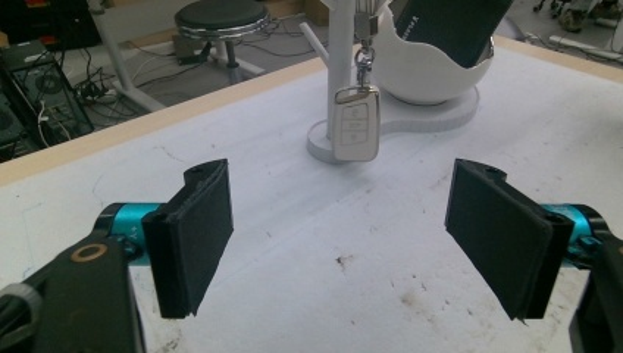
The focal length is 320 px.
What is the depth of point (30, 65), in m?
1.220
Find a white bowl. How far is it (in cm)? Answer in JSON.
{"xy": [416, 72], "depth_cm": 31.0}
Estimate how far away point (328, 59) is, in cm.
27.5
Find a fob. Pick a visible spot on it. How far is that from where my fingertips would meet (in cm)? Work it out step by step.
Where the fingertips would meet: pixel (338, 197), depth ≈ 11.4 cm
Fob: pixel (356, 108), depth ≈ 25.7 cm
Forward = object depth - fingertip depth = 25.7 - 11.4 = 14.3 cm
Right of the fingertips ≈ 2.6 cm
Down from the fingertips ≈ -6.3 cm
Distance = sqrt(forward^2 + right^2 + down^2) = sqrt(14.3^2 + 2.6^2 + (-6.3)^2) = 15.8 cm
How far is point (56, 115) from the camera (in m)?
1.316
